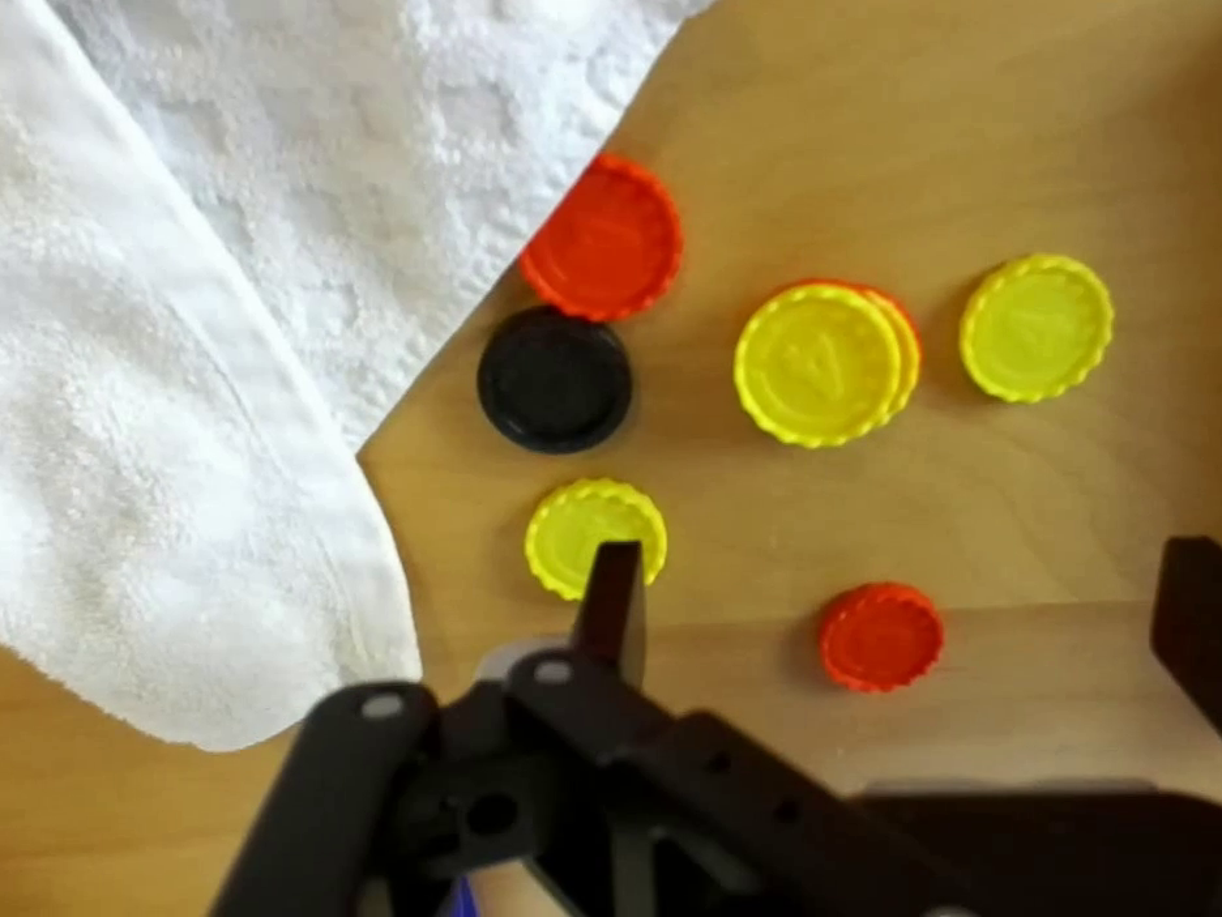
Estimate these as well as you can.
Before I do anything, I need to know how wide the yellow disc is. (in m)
0.032 meters

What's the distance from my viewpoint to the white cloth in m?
0.176 meters

